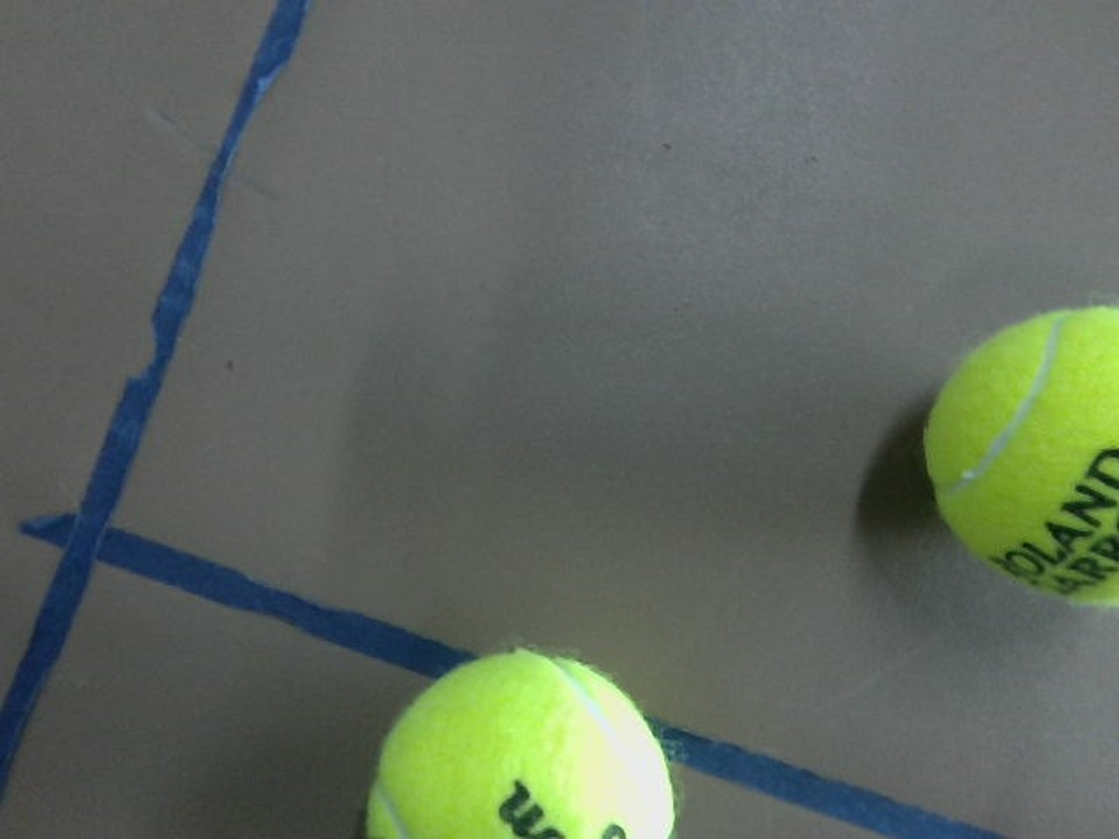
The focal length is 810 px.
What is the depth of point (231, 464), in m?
0.225
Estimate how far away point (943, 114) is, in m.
0.232
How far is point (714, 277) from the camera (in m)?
0.228
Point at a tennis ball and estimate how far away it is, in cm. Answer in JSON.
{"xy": [521, 743], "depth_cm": 15.9}
